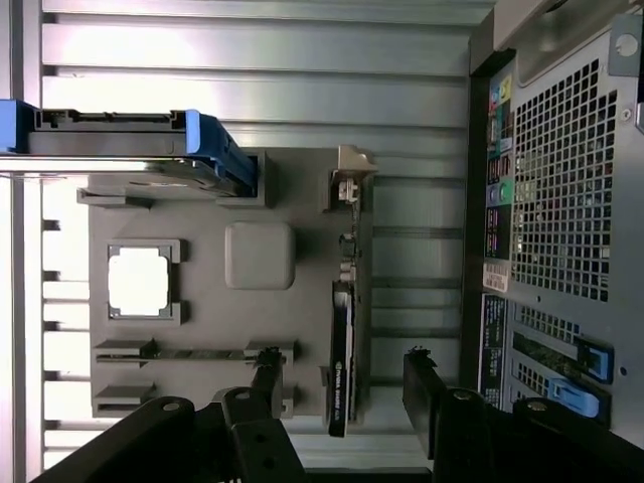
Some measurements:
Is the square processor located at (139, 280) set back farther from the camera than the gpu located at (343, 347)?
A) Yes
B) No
A) Yes
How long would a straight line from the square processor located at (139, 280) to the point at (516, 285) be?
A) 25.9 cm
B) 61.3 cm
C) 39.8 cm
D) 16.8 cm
A) 25.9 cm
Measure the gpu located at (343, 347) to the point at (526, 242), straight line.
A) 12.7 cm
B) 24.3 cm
A) 12.7 cm
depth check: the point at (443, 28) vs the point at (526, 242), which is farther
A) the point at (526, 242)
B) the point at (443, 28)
B) the point at (443, 28)
